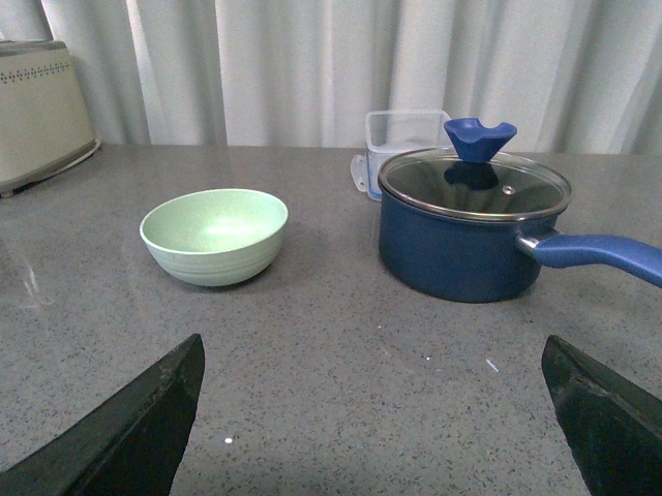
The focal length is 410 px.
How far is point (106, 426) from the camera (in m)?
0.068
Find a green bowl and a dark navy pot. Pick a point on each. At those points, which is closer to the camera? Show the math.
Green bowl: at (214, 234), depth ≈ 44.0 cm
Dark navy pot: at (471, 230), depth ≈ 32.2 cm
Comparison: 32.2 < 44.0
Closer: dark navy pot
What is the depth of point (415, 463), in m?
0.237
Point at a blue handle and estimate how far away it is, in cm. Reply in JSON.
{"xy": [600, 253], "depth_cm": 27.0}
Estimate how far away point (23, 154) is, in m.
0.595
